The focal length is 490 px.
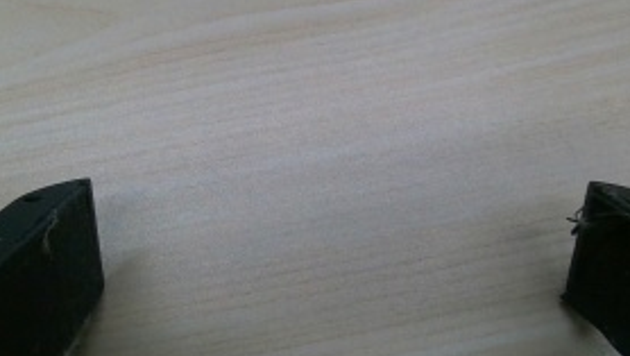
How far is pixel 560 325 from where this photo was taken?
10.2 cm

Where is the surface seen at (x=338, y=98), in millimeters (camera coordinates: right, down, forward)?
(6, -20, 121)

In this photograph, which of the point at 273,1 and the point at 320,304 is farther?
the point at 273,1

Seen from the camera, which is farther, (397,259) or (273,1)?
(273,1)

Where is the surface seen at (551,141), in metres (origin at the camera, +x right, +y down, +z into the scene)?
(0.056, -0.009, 0.119)

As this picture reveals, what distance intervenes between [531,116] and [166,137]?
0.088m

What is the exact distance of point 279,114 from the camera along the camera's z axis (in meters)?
0.119

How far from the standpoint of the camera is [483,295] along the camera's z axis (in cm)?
10.4

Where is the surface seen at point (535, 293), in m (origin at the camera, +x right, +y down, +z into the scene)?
(0.046, 0.024, 0.104)

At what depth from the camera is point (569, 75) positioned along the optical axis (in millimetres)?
127

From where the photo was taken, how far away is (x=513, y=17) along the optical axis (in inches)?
5.29

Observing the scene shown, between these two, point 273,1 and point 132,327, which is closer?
point 132,327

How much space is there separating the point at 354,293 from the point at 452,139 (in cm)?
4.4

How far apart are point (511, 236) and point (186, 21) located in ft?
0.316

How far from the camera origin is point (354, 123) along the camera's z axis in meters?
0.118

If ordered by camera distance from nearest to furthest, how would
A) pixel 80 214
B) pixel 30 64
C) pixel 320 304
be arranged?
pixel 80 214
pixel 320 304
pixel 30 64

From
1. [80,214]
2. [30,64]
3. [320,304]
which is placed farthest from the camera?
[30,64]

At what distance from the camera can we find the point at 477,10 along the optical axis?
13.5 cm

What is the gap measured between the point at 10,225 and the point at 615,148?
0.414ft

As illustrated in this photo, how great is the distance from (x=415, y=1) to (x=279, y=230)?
0.075 m

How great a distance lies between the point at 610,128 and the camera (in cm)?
12.1

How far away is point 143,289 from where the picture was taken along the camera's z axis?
0.101 metres

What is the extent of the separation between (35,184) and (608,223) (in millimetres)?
114
